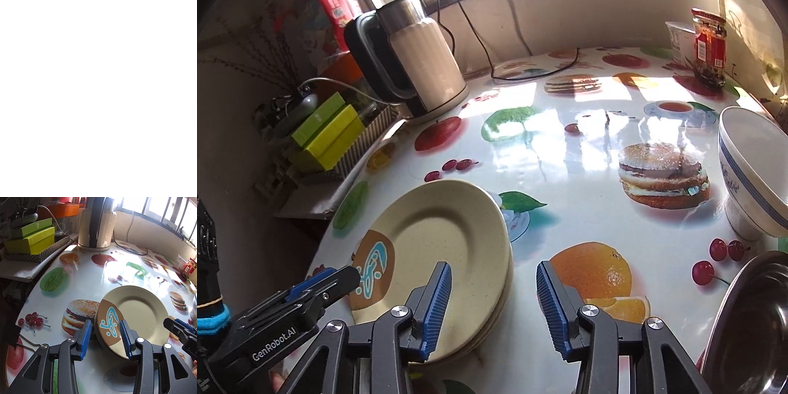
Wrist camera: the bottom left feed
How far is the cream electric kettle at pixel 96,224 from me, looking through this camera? 21.3 cm.
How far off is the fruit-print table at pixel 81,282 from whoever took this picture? 23.0 cm.
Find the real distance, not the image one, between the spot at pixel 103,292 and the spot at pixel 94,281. 4.0 cm.
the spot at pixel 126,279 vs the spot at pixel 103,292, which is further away The spot at pixel 126,279.
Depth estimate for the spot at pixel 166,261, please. 44.2 cm.
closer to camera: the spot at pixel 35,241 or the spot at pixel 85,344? The spot at pixel 85,344.
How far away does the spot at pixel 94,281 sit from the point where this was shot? 23.5 cm.
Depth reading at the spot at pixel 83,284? 22.4 cm.
